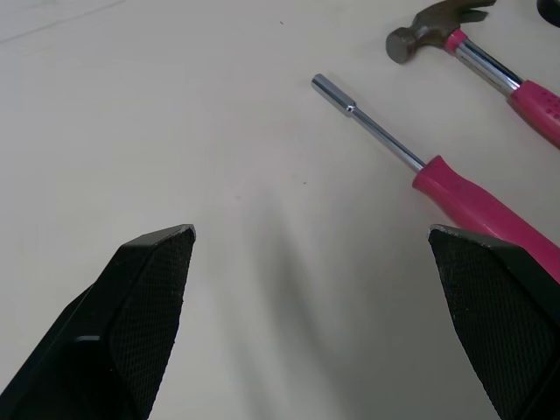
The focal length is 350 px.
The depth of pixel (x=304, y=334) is 16.2 centimetres.
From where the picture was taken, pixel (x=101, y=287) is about 6.2 centimetres away.
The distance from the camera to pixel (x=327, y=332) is 16.0 centimetres.
